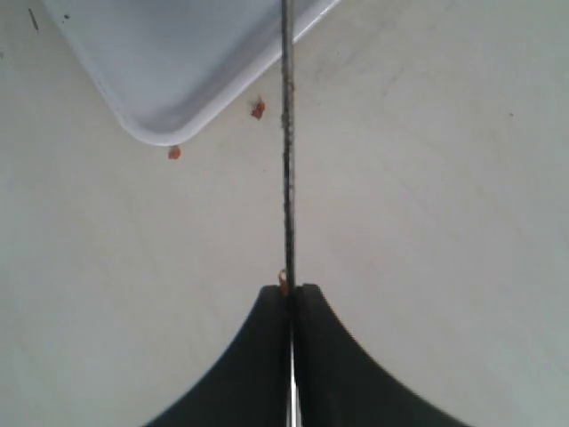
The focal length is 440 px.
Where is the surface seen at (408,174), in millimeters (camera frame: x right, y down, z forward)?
(53, -9, 187)

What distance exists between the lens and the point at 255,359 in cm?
8.1

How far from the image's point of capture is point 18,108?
26.6 cm

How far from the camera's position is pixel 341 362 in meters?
0.079

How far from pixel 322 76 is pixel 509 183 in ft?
0.295

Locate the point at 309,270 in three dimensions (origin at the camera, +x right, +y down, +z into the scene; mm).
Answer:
(13, 35, 205)

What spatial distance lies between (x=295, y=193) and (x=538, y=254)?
0.102 metres

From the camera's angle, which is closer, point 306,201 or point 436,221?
point 436,221

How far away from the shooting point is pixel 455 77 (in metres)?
0.178

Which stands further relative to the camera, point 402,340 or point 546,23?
point 402,340

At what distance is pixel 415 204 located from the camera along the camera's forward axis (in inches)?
7.33

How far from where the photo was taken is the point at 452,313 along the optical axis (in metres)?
0.183

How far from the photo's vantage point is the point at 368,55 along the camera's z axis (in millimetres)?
190

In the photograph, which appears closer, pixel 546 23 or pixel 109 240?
pixel 546 23

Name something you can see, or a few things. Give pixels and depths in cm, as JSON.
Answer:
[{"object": "skewer", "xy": [289, 151], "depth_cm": 20.6}]

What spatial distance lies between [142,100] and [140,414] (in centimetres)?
17.2

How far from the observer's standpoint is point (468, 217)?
7.06 inches
